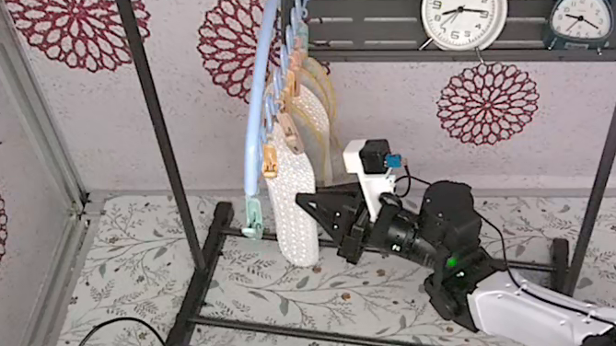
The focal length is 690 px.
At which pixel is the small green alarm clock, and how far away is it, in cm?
(582, 17), 91.5 cm
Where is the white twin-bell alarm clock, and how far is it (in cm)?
(464, 3), 89.1 cm
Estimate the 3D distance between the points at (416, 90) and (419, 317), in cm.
37.3
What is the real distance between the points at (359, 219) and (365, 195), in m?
0.031
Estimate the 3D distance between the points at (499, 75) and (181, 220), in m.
0.550
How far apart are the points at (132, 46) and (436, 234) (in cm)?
40.9
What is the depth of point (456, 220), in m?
0.737
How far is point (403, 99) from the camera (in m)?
1.135
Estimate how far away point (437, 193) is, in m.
0.751
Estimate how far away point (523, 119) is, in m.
1.173
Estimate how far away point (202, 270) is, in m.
1.102
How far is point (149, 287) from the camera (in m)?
1.109
